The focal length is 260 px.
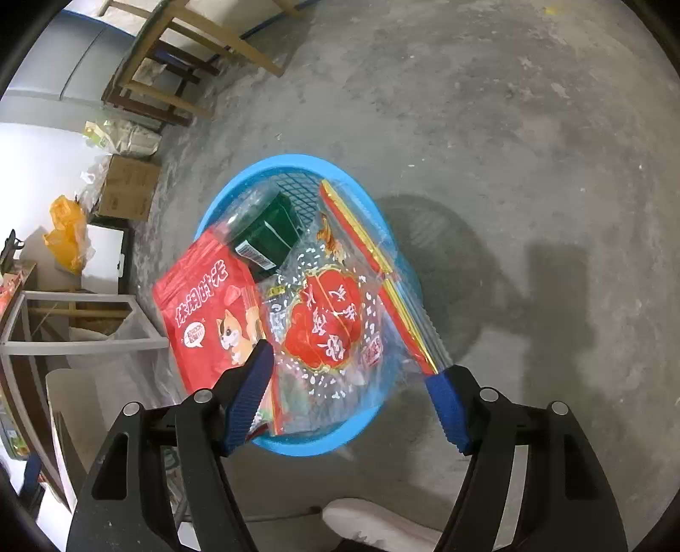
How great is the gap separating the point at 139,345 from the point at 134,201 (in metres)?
0.741

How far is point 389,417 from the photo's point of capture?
36.7 cm

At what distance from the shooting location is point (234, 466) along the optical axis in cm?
58.3

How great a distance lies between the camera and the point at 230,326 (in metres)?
0.202

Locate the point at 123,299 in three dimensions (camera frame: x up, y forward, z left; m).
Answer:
(-0.089, 0.967, 1.137)

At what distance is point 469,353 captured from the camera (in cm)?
31.2

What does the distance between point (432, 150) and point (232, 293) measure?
323 millimetres

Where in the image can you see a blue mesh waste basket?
[237, 200]

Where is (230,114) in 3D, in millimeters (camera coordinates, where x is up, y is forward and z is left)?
(511, 623, 355)

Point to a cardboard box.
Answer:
(127,193)

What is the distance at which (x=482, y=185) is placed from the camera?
30.0 centimetres

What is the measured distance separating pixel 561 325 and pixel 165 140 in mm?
1663

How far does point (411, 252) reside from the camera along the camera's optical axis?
1.175ft

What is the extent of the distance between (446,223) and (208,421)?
342 mm

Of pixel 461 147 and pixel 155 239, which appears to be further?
pixel 155 239

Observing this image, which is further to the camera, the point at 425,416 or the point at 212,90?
the point at 212,90

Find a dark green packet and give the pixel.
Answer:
(265, 232)

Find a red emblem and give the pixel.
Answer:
(335, 319)

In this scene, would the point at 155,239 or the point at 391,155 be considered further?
the point at 155,239

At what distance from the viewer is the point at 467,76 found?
0.292m

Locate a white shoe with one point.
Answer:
[374, 527]

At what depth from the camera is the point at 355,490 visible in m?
0.389

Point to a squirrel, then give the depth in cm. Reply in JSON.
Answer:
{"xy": [239, 346], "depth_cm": 19.6}
